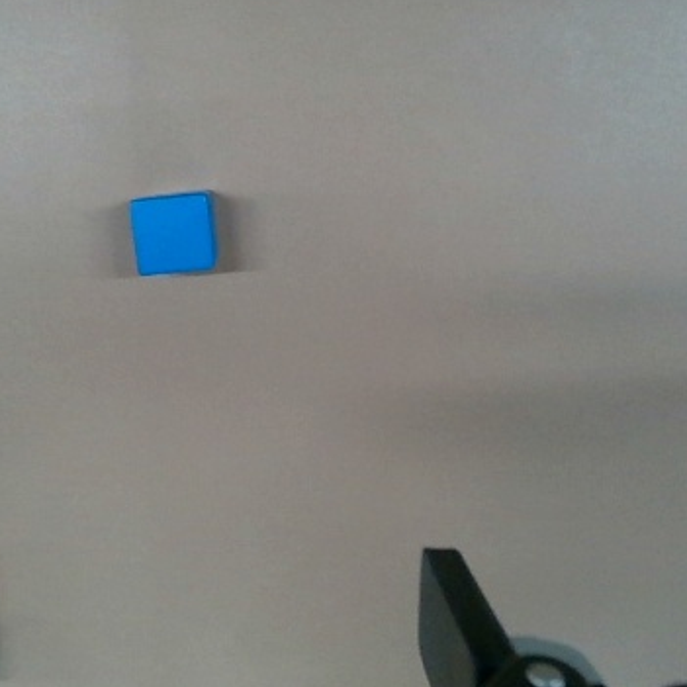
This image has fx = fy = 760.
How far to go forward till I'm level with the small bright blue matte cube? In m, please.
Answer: 0.327 m
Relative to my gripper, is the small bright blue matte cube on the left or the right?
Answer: left
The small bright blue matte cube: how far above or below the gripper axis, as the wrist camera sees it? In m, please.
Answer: up by 0.062 m
